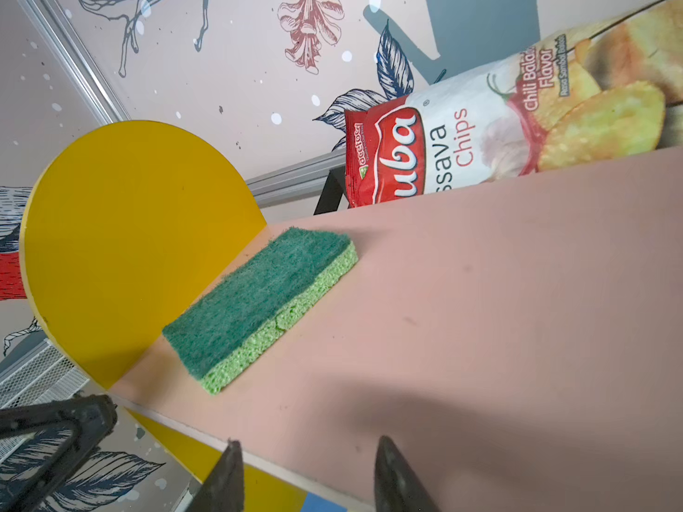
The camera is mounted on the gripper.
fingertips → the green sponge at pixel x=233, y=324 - 9.4 cm
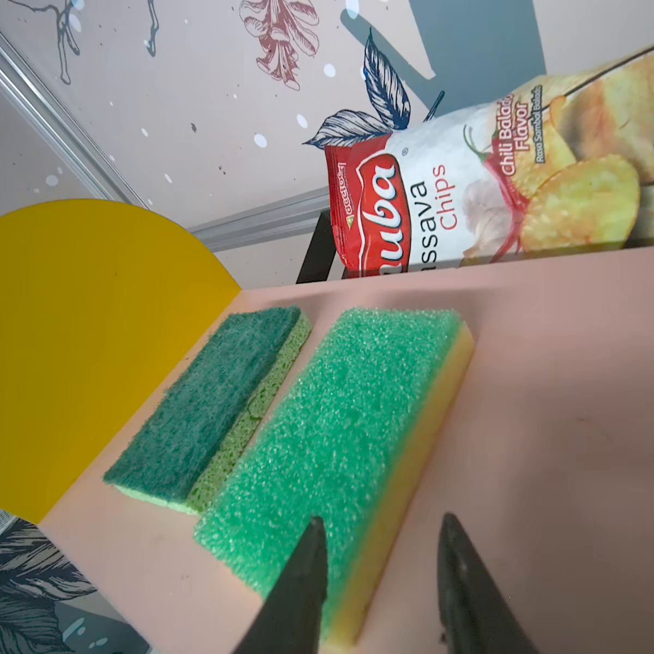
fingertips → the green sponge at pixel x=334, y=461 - 4.2 cm
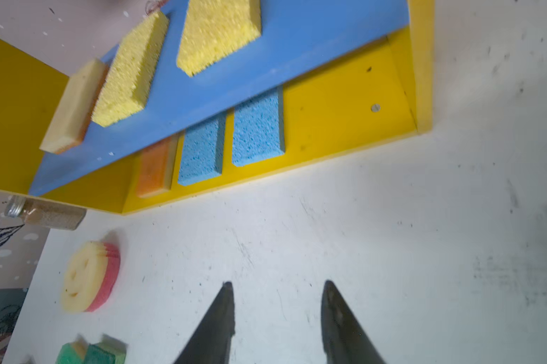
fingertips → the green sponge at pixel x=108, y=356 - 37.8 cm
